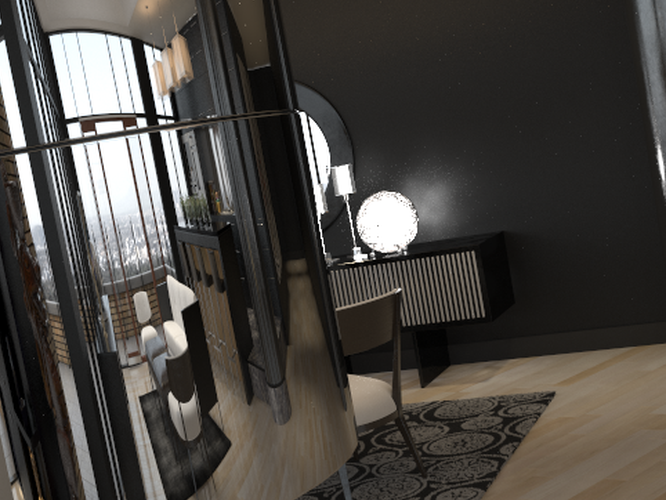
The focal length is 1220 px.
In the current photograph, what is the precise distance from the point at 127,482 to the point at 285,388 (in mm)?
317

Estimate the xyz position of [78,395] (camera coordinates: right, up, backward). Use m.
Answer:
(-0.35, -0.20, -1.64)

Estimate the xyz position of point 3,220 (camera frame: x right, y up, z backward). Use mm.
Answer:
(-443, 40, -1613)

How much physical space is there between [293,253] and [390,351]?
571 cm

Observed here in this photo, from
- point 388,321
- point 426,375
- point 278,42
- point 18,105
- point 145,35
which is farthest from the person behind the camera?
point 426,375

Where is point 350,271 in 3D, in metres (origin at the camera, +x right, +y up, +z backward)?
(0.09, -0.12, -6.98)

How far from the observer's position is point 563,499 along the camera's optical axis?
453cm

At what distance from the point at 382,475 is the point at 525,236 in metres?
2.46

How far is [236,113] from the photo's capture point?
72.9 inches

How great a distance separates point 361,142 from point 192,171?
5.78m

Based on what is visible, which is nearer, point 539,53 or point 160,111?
point 160,111

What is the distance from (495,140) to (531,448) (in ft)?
7.97

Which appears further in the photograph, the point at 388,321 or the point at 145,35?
the point at 388,321

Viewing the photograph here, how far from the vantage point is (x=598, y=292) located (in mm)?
7133

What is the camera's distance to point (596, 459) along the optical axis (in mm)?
4972

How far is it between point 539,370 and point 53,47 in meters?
5.54

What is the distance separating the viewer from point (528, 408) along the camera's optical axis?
5964mm

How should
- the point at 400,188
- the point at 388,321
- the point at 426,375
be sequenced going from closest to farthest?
1. the point at 388,321
2. the point at 426,375
3. the point at 400,188

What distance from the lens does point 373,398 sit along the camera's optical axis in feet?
16.3

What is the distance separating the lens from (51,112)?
5.34ft

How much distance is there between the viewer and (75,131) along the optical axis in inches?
64.7

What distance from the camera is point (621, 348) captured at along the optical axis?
710cm
